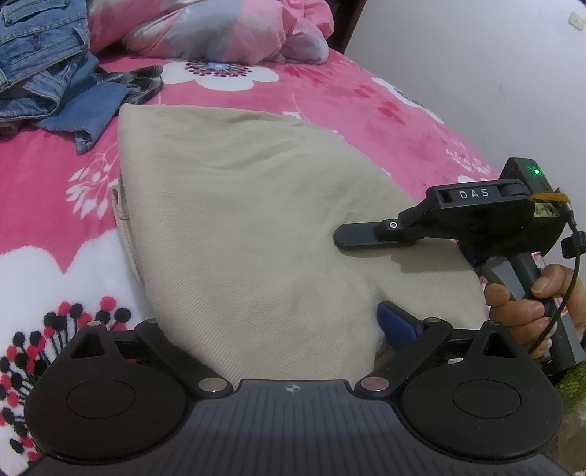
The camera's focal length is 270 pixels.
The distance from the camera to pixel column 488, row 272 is 16 centimeters.
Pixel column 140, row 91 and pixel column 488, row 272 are 47 centimeters apart.
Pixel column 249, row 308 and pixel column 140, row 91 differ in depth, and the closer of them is pixel column 249, row 308.
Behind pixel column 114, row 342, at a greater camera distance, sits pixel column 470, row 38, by 87 centimeters.
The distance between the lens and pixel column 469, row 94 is 109 centimeters.
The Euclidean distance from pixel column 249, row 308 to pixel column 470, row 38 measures 171 centimeters.
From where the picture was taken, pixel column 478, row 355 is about 7 centimeters away.
